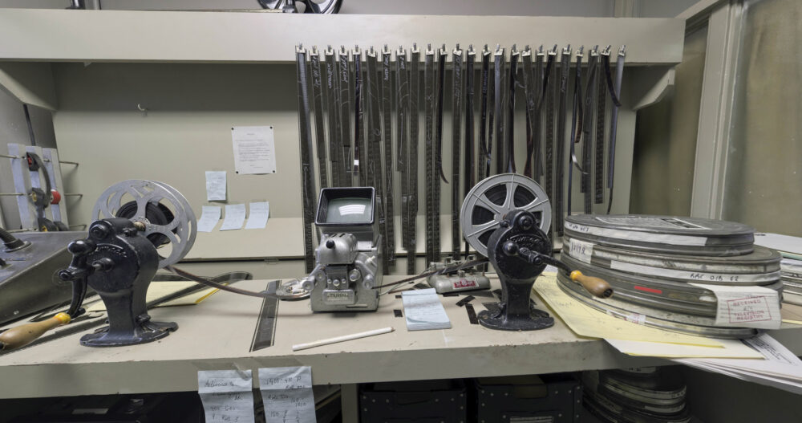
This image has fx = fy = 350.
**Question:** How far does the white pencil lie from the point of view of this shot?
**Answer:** It's 22.2 inches away.

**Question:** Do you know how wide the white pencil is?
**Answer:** It's about 0.3 inches across.

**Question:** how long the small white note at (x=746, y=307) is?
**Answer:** Roughly 5.4 inches at its longest.

